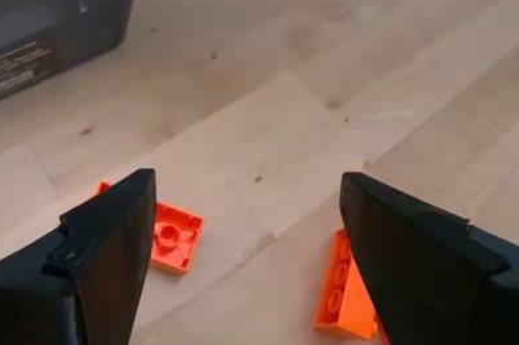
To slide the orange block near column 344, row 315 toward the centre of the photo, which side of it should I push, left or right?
right

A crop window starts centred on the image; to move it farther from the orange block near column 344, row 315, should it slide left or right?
left

